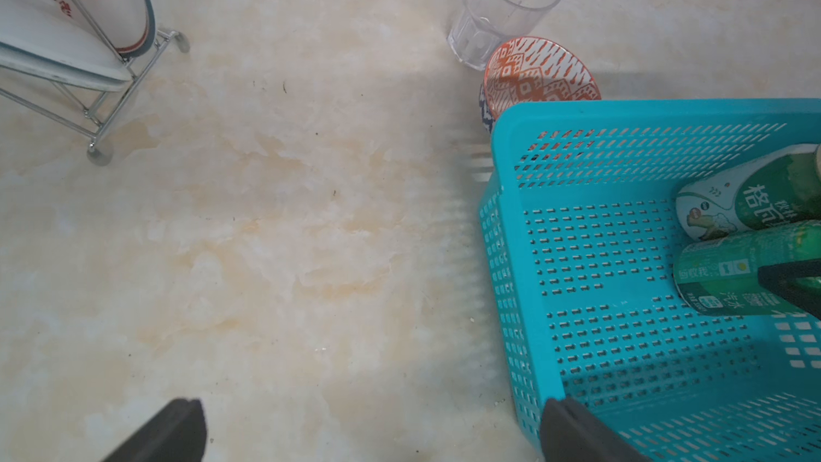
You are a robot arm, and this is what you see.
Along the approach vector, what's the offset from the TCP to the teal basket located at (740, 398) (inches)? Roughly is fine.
6 inches
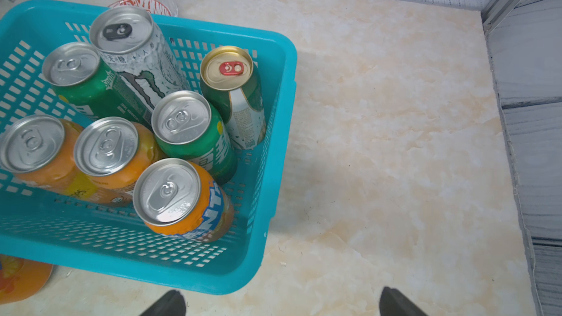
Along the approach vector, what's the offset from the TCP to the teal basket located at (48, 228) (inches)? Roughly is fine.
4 inches
